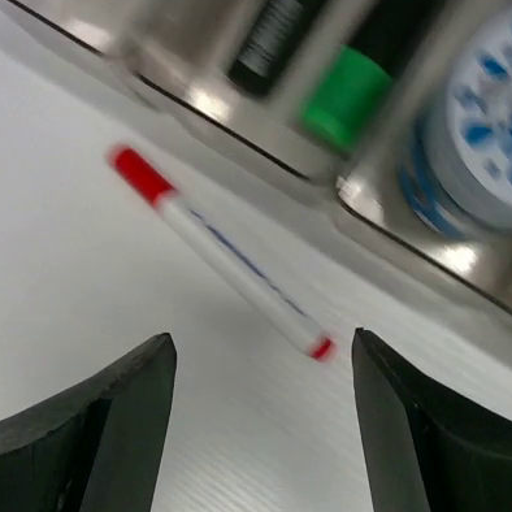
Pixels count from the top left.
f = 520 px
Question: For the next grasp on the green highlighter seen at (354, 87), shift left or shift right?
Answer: Right

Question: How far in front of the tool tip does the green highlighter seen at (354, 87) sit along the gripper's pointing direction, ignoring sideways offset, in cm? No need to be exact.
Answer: ~10cm

